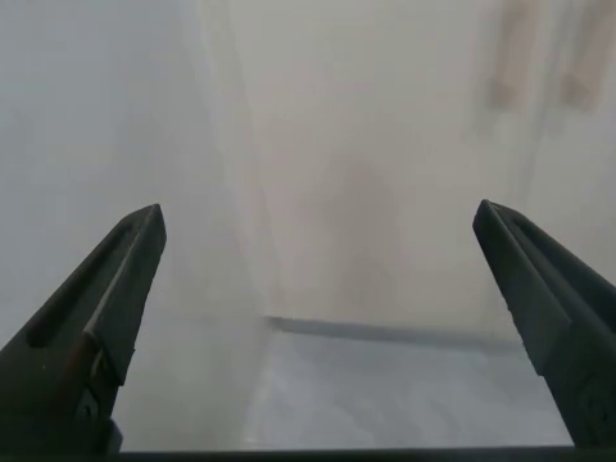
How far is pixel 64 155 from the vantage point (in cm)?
36.2

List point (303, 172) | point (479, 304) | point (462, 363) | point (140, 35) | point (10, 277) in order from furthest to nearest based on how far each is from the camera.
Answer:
1. point (462, 363)
2. point (479, 304)
3. point (303, 172)
4. point (140, 35)
5. point (10, 277)

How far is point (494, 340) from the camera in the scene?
88.4cm

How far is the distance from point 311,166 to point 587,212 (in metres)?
0.391

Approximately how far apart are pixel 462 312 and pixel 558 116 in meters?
0.367

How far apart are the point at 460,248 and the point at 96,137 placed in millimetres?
528

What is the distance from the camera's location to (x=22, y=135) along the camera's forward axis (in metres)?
0.322

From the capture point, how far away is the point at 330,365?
88.9 centimetres

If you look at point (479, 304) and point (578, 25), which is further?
point (479, 304)

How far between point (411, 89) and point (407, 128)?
0.173 ft

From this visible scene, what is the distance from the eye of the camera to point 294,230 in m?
0.695

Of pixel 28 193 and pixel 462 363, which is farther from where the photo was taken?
pixel 462 363

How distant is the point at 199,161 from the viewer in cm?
57.2

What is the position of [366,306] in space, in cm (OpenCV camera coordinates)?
(10.5, 13.8, 77.5)

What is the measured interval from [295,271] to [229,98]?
323 millimetres

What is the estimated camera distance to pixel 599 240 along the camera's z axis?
2.049 feet

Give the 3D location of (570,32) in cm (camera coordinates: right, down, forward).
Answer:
(28.2, -21.3, 46.3)

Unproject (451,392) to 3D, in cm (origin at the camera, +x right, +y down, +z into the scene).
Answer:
(27.7, 31.4, 82.3)

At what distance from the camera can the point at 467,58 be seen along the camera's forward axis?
19.48 inches

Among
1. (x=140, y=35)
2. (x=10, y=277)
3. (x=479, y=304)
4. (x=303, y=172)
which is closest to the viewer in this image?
(x=10, y=277)

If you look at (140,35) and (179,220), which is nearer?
(140,35)

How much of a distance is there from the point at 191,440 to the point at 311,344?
1.299 ft

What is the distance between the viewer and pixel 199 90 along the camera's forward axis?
56.0cm
